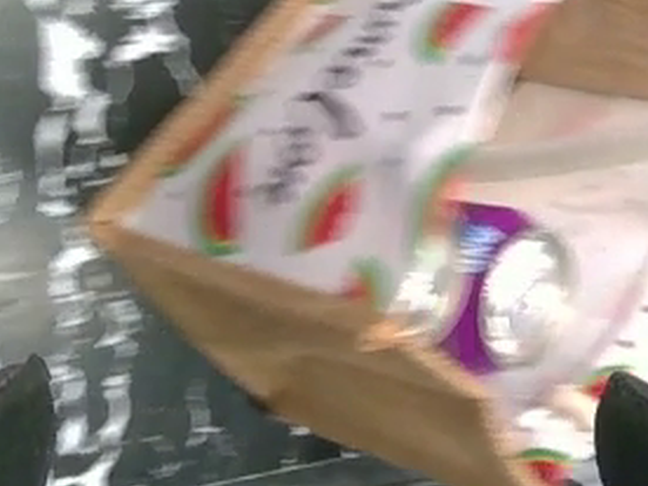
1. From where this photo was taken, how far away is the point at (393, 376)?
approximately 28.8 centimeters
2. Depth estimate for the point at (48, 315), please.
approximately 34.7 centimeters
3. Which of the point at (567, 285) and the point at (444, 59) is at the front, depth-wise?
the point at (444, 59)
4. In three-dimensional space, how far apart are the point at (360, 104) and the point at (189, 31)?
approximately 10.3 centimeters
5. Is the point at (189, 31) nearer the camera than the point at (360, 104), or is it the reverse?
the point at (360, 104)
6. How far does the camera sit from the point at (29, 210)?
approximately 33.3 centimeters
